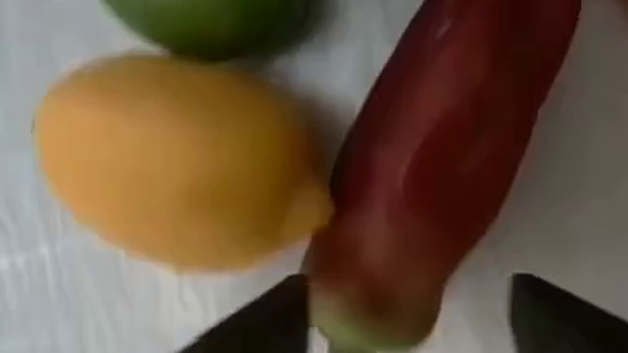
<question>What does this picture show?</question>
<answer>A blurry close-up shows a yellow lemon-shaped fruit, a long dark red item that looks like a pepper, and part of a green fruit on a pale surface, with dark gripper fingers at the bottom edge.</answer>
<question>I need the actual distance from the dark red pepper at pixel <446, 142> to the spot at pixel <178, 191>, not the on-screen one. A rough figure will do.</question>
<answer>6 centimeters</answer>
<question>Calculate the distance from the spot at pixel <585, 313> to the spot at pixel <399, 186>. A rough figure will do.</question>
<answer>5 centimeters</answer>
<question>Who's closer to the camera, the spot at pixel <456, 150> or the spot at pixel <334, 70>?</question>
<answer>the spot at pixel <456, 150></answer>
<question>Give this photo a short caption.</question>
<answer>Colourful produce between gripper fingers</answer>
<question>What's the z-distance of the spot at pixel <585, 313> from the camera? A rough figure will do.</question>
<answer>8 centimeters</answer>
